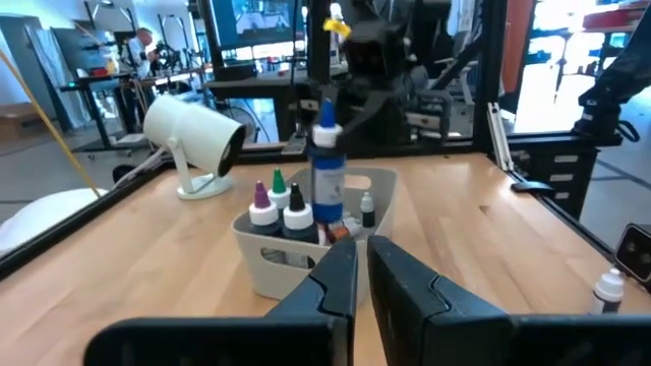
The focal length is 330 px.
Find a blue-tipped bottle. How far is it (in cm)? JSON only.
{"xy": [329, 161], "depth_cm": 29.8}
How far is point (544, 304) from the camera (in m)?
0.301
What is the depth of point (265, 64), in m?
1.372
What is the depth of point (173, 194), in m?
0.625
